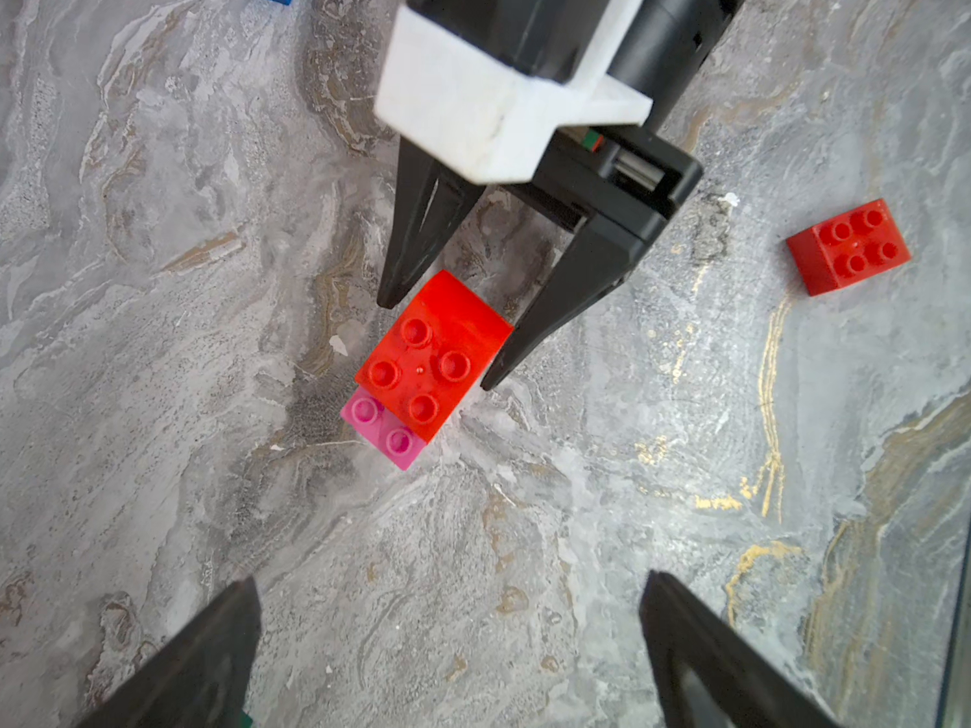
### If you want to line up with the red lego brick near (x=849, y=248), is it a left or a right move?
right

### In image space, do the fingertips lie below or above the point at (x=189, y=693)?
above

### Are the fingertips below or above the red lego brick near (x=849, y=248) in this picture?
below

